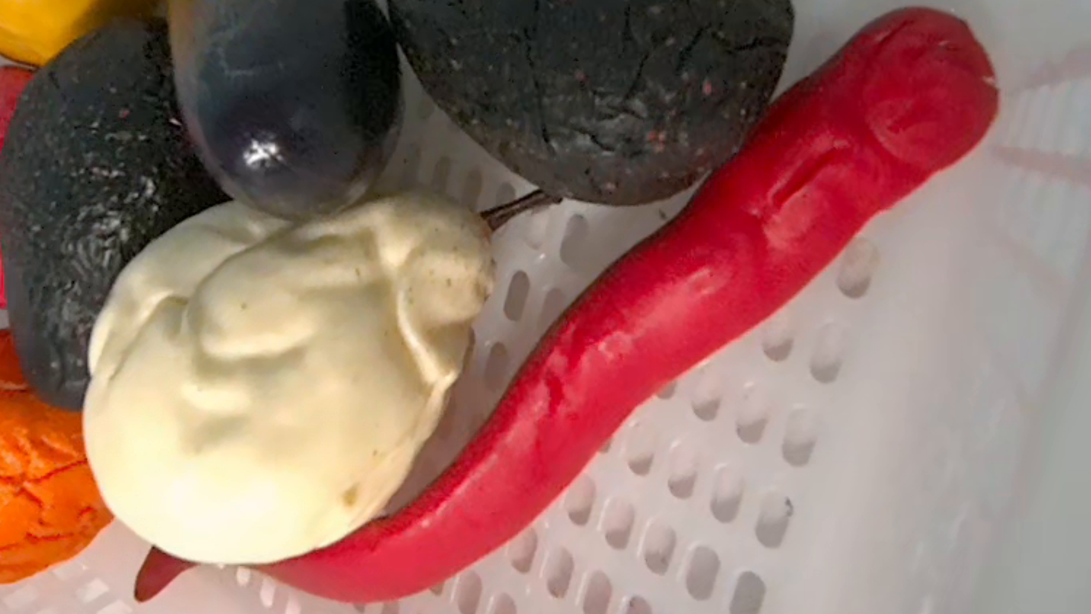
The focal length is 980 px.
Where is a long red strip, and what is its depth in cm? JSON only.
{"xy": [669, 322], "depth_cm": 18.3}
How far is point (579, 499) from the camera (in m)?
0.218
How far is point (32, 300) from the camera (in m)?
0.215
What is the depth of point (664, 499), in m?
0.209
